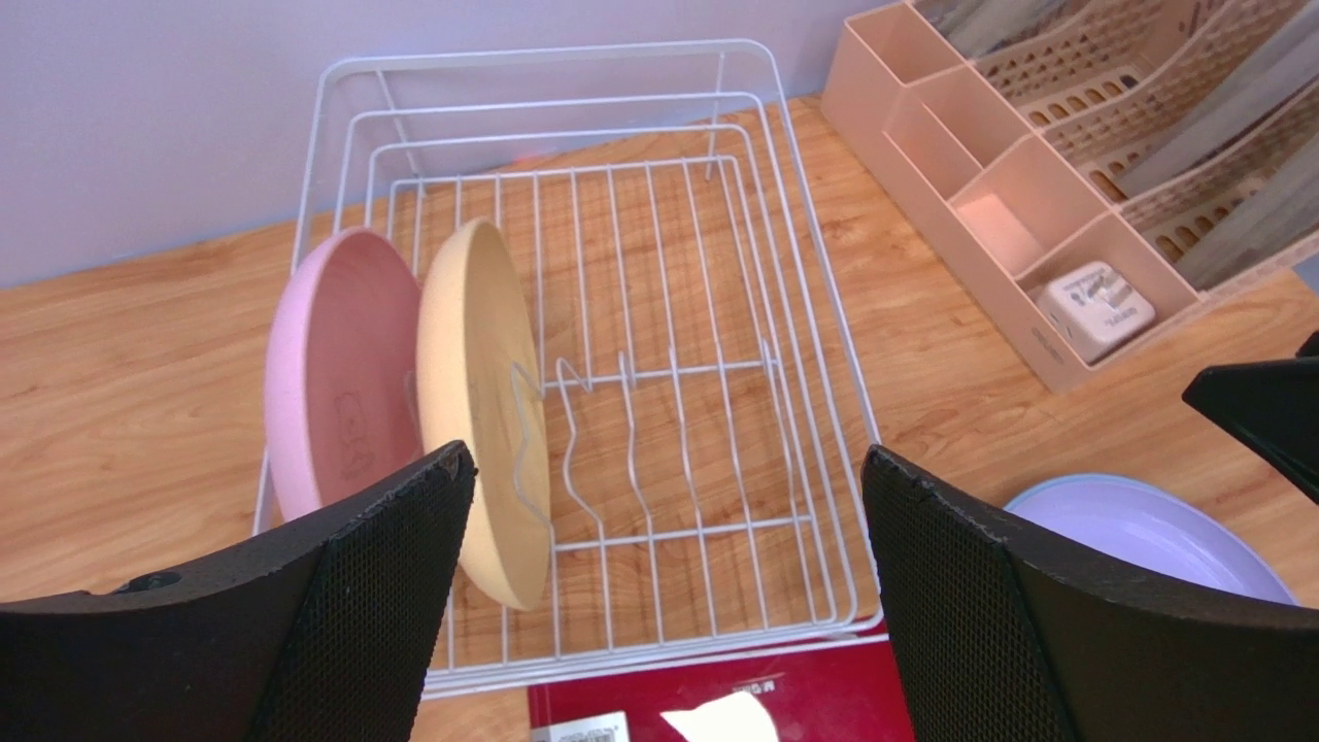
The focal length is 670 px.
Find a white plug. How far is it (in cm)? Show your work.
Pixel: (1092, 305)
Endpoints: (1066, 273), (1125, 341)
Size in pixels = sqrt((1125 - 1066)**2 + (341 - 273)**2) = 90 px
Real size ~ 5.9 cm
Depth = focal length * real size / size in pixels = 670 * 5.9 / 90 = 43.9 cm
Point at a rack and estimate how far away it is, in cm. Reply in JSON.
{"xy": [712, 565], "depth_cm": 42.4}
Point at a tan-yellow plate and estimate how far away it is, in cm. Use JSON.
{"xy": [460, 395], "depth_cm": 25.2}
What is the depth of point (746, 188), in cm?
56.4
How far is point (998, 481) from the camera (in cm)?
45.9
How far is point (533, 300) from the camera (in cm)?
50.6
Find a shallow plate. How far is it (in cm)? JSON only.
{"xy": [1115, 513], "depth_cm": 44.0}
